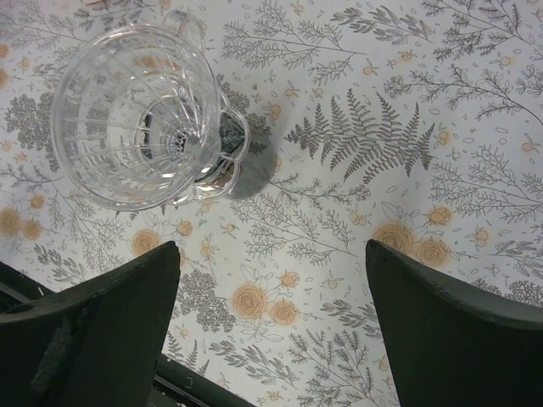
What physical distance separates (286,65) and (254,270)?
237mm

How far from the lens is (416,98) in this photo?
0.35m

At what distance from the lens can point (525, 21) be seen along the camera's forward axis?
329 millimetres

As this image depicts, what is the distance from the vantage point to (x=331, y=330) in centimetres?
36.5

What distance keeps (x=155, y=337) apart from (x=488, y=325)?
0.10 meters

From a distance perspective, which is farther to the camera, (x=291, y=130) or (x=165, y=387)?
(x=165, y=387)

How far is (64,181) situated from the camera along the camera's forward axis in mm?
438

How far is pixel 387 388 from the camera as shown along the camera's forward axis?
1.155 feet

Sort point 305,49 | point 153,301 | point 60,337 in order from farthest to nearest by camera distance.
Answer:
point 305,49 → point 153,301 → point 60,337

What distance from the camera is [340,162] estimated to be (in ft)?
1.20

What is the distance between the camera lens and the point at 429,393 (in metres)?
0.09

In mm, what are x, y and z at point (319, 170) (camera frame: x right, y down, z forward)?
(49, -41, 369)

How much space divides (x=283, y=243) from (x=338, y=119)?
15.1 cm

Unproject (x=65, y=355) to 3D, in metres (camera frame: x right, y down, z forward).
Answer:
(-0.043, 0.031, 0.068)

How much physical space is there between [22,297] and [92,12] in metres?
0.40

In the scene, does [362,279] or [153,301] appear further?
[362,279]

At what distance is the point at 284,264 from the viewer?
14.81 inches

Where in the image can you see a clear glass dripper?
[136,114]
